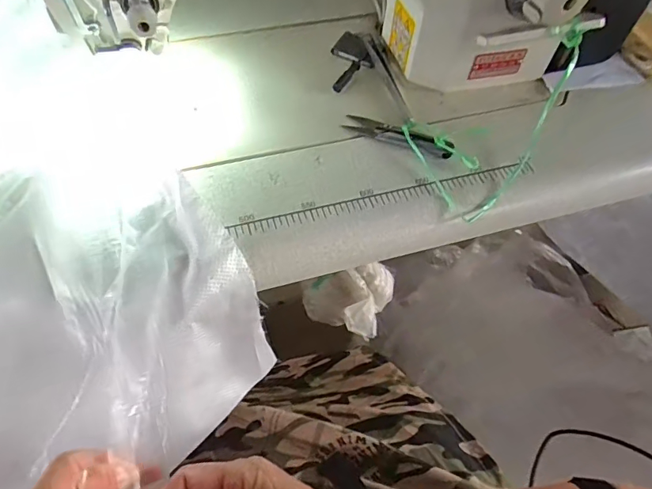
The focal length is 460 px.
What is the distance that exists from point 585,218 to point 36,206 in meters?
0.69

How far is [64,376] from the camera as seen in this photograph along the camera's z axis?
0.964ft

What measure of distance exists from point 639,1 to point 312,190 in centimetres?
34.1

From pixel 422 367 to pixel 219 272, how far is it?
491 mm

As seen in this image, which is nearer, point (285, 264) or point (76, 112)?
point (285, 264)

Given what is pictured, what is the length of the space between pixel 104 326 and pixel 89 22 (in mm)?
211

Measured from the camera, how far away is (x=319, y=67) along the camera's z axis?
454 millimetres

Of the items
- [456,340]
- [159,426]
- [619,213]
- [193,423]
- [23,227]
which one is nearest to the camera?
[159,426]

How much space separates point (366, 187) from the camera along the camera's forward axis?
0.38 meters

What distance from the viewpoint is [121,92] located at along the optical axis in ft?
1.36

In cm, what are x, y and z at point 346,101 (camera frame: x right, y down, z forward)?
(1.9, -13.3, 43.2)

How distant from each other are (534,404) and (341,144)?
1.625ft

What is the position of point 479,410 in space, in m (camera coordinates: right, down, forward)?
(0.234, 0.252, 0.705)

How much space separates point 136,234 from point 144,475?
0.534 ft

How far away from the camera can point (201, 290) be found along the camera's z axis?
1.092ft

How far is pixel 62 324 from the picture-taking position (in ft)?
0.99

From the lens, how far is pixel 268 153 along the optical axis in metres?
0.40

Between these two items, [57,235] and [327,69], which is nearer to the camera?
[57,235]

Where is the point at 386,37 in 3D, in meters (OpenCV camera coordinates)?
(0.061, -0.209, 0.469)

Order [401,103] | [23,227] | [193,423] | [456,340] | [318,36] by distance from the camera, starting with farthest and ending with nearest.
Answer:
[456,340] → [318,36] → [401,103] → [193,423] → [23,227]

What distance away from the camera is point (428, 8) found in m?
0.38

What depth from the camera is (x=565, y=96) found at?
0.44 metres

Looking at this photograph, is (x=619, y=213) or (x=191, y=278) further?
(x=619, y=213)
